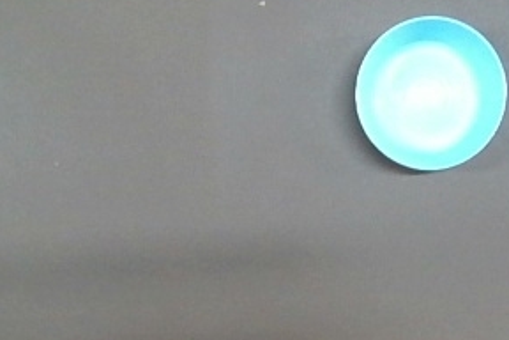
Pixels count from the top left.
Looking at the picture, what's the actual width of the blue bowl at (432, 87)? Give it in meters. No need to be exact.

Roughly 0.12 m.

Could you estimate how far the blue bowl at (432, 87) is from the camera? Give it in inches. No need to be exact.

23 in, roughly.

